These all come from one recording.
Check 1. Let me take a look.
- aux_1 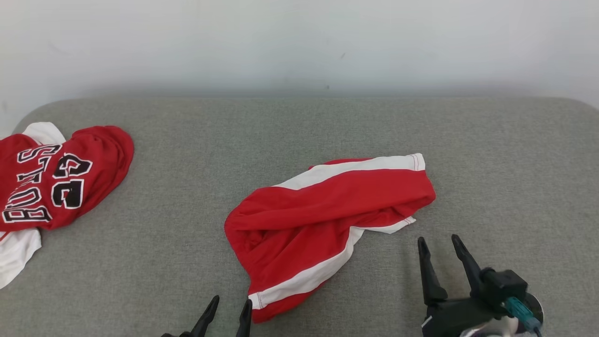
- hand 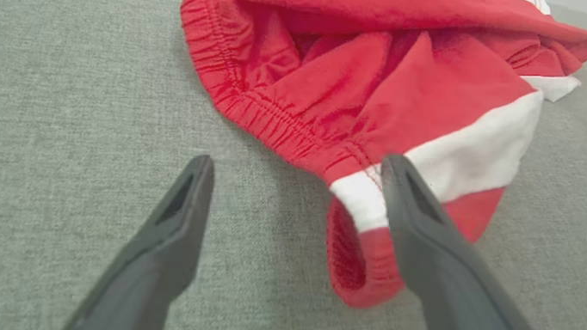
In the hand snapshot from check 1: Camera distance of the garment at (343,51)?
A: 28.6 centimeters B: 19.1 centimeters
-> B
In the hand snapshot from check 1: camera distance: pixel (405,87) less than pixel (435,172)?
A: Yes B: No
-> B
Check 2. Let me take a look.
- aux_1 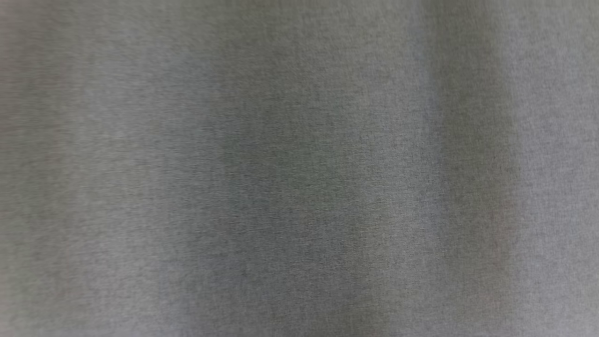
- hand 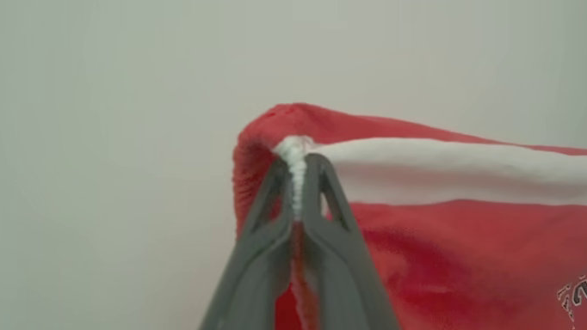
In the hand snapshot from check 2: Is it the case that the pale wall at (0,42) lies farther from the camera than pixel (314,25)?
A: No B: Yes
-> A
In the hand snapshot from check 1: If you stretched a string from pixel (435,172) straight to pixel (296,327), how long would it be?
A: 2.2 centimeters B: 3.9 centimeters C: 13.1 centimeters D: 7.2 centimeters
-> D
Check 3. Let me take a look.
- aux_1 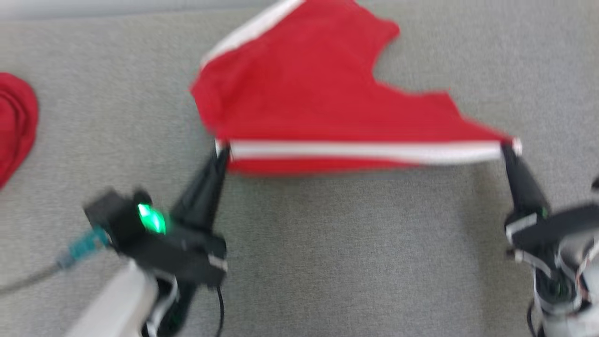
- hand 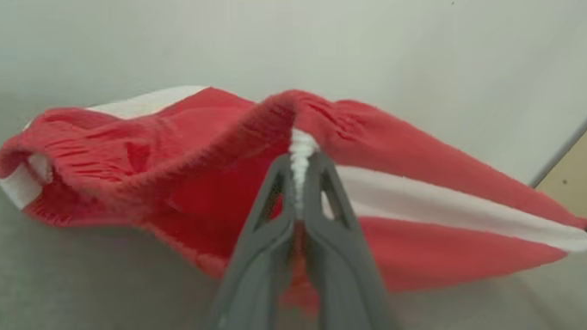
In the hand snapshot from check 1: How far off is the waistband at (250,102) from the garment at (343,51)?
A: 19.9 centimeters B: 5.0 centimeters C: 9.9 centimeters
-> B
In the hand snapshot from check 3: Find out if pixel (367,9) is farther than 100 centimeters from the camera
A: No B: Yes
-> A
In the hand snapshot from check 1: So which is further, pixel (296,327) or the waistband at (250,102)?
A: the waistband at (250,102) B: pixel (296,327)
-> A
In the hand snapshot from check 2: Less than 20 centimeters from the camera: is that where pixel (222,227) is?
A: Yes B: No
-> B
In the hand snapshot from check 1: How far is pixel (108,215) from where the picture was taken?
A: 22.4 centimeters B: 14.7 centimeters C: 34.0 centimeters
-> B
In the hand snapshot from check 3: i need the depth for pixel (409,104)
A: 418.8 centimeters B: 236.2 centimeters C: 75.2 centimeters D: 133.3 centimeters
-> C
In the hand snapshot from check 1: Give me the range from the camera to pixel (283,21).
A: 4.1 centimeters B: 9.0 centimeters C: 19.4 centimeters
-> C
